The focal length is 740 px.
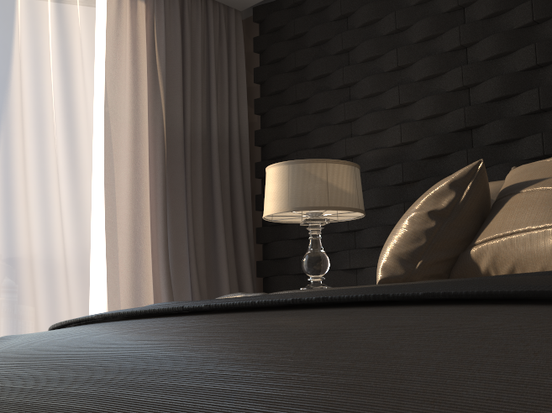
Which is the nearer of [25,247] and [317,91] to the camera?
[25,247]

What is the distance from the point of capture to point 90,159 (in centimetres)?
390

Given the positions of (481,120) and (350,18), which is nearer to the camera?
(481,120)

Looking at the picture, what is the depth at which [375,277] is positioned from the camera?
3.70m

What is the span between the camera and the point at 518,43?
3136 mm

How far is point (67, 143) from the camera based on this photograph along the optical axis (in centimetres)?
385

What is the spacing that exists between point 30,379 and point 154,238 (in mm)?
2687

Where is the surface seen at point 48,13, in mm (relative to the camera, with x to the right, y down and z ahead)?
(-1094, -946, 3796)

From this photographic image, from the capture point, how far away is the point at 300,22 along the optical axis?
4.33m

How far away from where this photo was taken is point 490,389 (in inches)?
26.8

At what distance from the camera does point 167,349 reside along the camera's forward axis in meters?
1.16

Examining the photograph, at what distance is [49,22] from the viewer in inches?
149

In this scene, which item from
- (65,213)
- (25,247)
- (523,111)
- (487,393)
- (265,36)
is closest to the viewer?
(487,393)

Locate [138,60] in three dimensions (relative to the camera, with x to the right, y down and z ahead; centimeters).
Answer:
(-73, -79, 413)

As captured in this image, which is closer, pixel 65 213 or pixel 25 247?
pixel 25 247

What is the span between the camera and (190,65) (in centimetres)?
439

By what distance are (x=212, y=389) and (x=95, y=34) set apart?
3349mm

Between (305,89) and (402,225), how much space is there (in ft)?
7.35

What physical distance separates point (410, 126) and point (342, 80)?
1.91 feet

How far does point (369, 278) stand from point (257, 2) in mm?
1960

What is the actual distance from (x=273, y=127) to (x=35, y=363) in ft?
10.4

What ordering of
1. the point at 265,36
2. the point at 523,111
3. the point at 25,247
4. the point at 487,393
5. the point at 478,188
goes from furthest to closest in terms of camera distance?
the point at 265,36 → the point at 25,247 → the point at 523,111 → the point at 478,188 → the point at 487,393

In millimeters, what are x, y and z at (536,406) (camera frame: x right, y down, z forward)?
(228, 178, 631)
